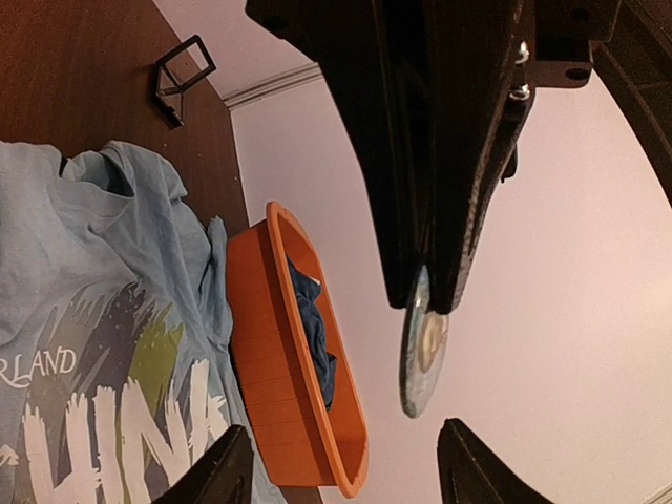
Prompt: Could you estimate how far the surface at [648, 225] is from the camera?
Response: 60.0 centimetres.

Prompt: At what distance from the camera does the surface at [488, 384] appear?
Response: 58.2 centimetres.

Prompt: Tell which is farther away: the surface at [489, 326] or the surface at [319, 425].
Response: The surface at [489, 326].

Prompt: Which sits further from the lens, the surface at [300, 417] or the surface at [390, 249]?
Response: The surface at [300, 417].

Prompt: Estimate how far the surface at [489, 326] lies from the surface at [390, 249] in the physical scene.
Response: 60.6 centimetres.

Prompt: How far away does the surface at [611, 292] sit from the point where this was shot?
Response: 58.4 centimetres.

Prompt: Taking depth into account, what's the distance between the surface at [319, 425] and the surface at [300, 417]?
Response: 3.1 centimetres.

